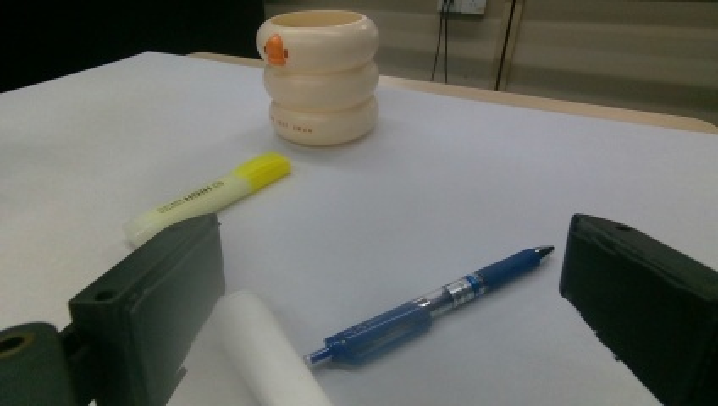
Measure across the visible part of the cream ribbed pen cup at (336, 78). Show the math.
True span ≈ 9.6 cm
Opposite edges: (265, 78), (378, 78)
Apparent span = 378 - 265 = 113 px
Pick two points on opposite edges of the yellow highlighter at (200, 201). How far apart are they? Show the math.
True span ≈ 12.1 cm
Opposite edges: (128, 238), (287, 158)
Apparent span = √((287 - 128)² + (238 - 158)²) = 178 px
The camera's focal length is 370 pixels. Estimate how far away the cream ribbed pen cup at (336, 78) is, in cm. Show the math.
Distance = focal length · true span / apparent span = 370 · 9.6 / 113 = 31.4 cm
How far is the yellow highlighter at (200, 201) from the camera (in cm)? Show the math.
Distance = focal length · true span / apparent span = 370 · 12.1 / 178 = 25.2 cm
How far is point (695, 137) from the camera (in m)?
0.33
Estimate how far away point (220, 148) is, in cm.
33.1
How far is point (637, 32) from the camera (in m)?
1.18
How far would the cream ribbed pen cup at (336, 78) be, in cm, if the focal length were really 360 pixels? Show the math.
Distance = focal length · true span / apparent span = 360 · 9.6 / 113 = 30.6 cm
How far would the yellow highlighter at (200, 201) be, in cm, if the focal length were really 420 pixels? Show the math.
Distance = focal length · true span / apparent span = 420 · 12.1 / 178 = 28.6 cm
